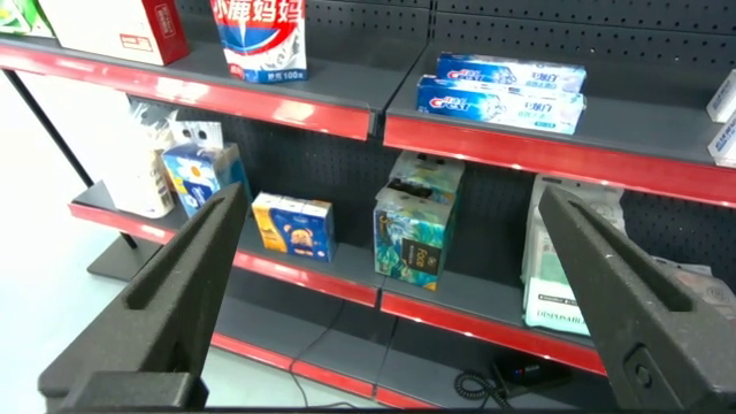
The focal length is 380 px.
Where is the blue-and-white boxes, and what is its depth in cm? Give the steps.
Location: (499, 104)
Edge pixels: (417, 94), (579, 114)
Size in the image = √((579 - 417)² + (114 - 94)²) = 163 px
Real size ≈ 19.6 cm
Depth = focal length × real size / size in the image = 380 × 19.6 / 163 = 45.7 cm
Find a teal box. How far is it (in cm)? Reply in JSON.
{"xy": [411, 230], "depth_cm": 66.9}
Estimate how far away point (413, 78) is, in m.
0.576
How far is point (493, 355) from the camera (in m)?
1.032
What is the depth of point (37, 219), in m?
1.523
